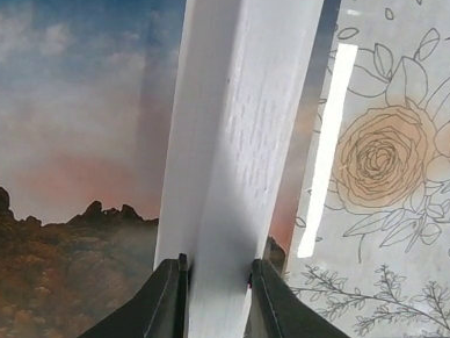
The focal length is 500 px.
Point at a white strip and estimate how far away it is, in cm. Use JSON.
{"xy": [346, 51], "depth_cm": 15.4}
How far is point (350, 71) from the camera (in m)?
0.157
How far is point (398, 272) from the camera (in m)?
0.200
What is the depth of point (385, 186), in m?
0.180
